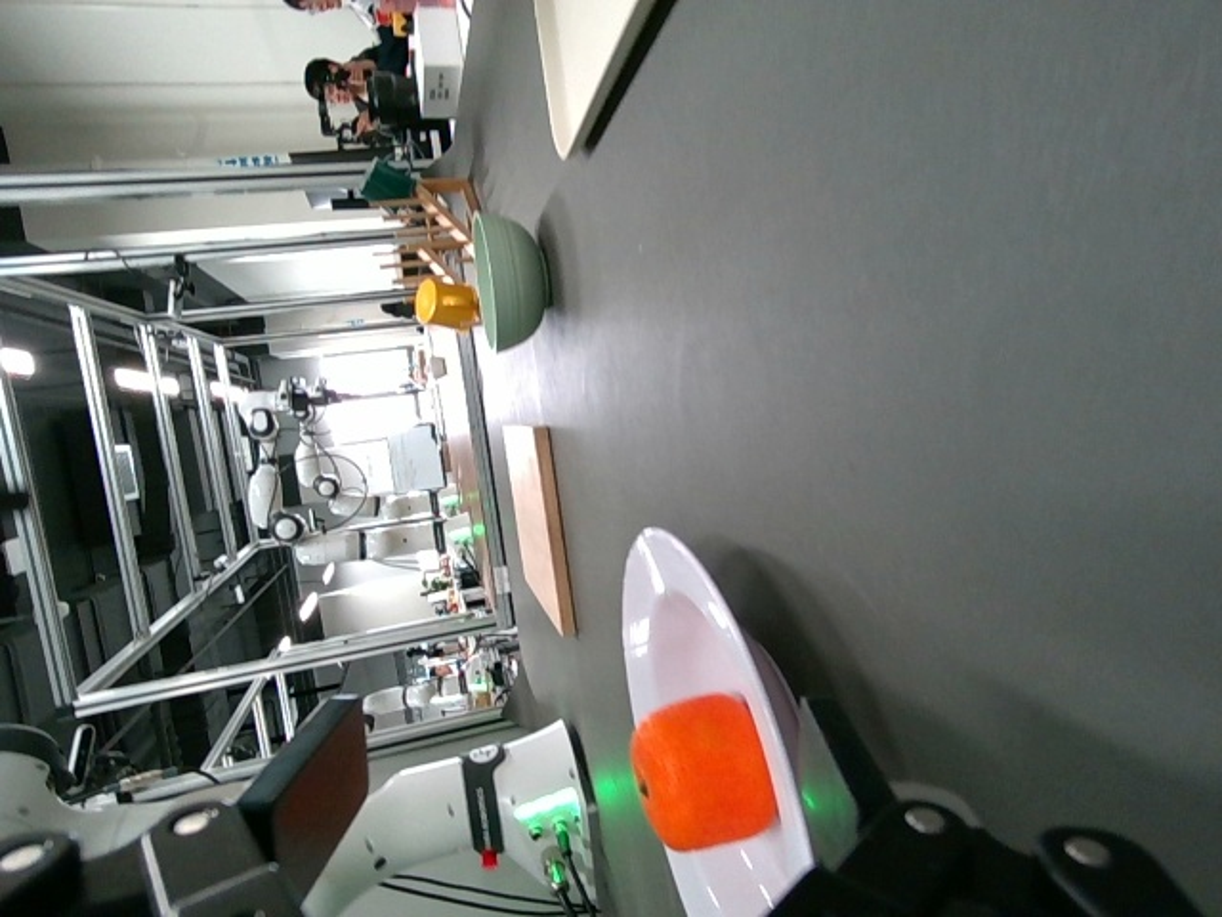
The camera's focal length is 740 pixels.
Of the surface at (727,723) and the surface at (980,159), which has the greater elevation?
surface at (727,723)
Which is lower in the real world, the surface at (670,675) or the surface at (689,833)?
surface at (670,675)
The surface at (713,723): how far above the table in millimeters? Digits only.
28
